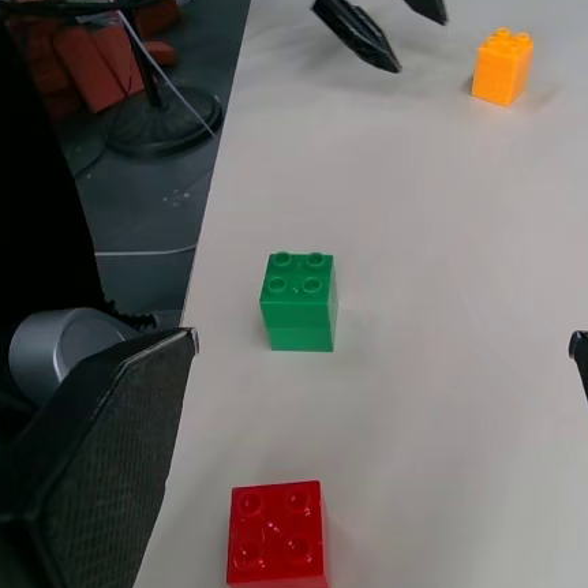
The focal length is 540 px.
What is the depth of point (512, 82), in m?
0.376
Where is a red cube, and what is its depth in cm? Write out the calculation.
Position in the image: (278, 555)
Endpoints: (228, 547), (325, 540)
Size in pixels = sqrt((325 - 228)^2 + (547 - 540)^2) = 97 px
Actual size ≈ 3.1 cm
Distance from the camera = focal length * actual size / size in pixels = 540 * 3.1 / 97 = 17.3 cm
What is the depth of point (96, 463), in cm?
6.2
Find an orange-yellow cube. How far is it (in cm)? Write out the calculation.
Position in the image: (505, 53)
Endpoints: (494, 101), (510, 34)
Size in pixels = sqrt((510 - 494)^2 + (101 - 34)^2) = 69 px
Actual size ≈ 4.6 cm
Distance from the camera = focal length * actual size / size in pixels = 540 * 4.6 / 69 = 36.0 cm
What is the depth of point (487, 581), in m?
0.191
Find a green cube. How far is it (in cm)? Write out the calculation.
Position in the image: (299, 292)
Endpoints: (298, 254), (298, 349)
Size in pixels = 349 - 254 = 95 px
Actual size ≈ 4.5 cm
Distance from the camera = focal length * actual size / size in pixels = 540 * 4.5 / 95 = 25.6 cm
